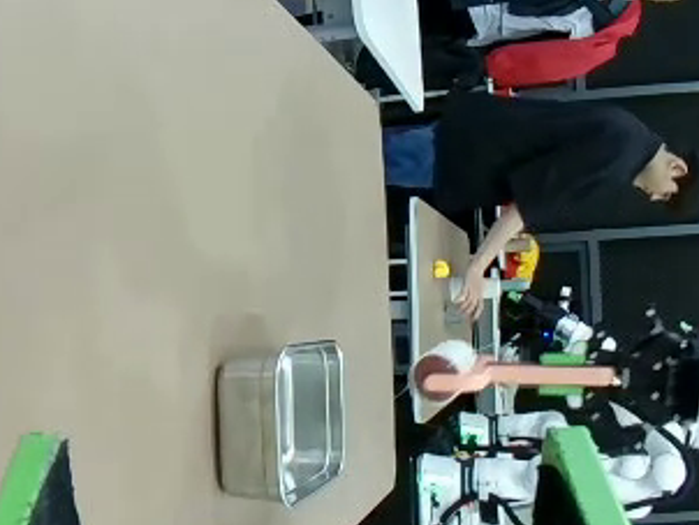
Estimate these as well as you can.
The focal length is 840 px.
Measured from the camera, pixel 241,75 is 0.7 m away.
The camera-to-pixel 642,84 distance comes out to 4.7 m.
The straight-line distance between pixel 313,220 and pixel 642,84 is 4.3 m.
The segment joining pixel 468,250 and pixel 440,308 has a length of 0.6 m.
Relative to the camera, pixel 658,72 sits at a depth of 4.7 m.
